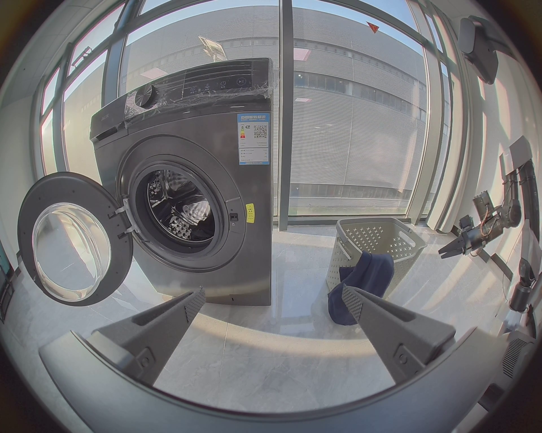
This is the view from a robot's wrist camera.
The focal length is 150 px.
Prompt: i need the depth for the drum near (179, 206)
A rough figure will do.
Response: 692 millimeters.

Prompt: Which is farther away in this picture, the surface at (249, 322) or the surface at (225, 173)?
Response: The surface at (249, 322).

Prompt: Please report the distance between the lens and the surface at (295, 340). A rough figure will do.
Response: 467 millimeters.

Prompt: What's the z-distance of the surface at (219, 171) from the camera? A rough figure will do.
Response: 324 millimeters.

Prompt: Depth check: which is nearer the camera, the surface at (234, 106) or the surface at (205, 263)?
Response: The surface at (234, 106).

